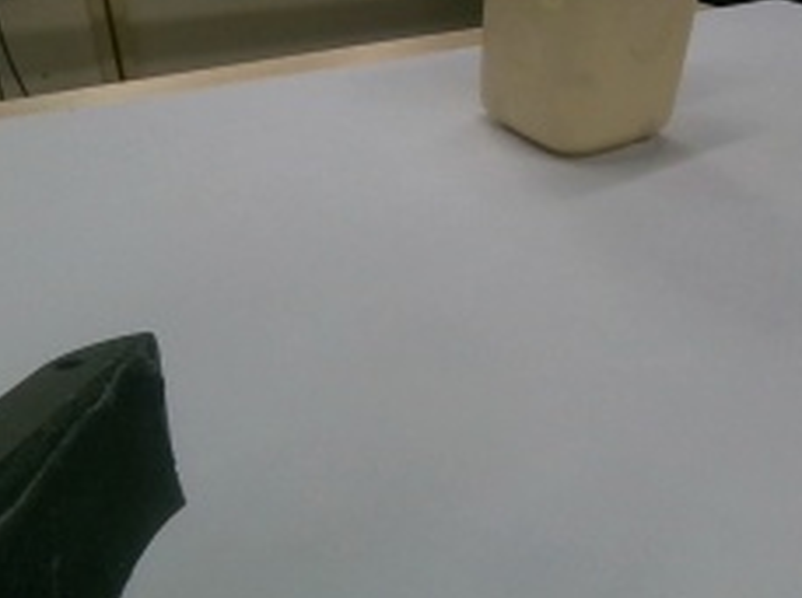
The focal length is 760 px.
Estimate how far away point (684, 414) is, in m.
0.226
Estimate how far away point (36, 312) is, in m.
0.252
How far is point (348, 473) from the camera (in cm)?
20.1
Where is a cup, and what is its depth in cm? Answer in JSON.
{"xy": [597, 12], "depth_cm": 32.5}
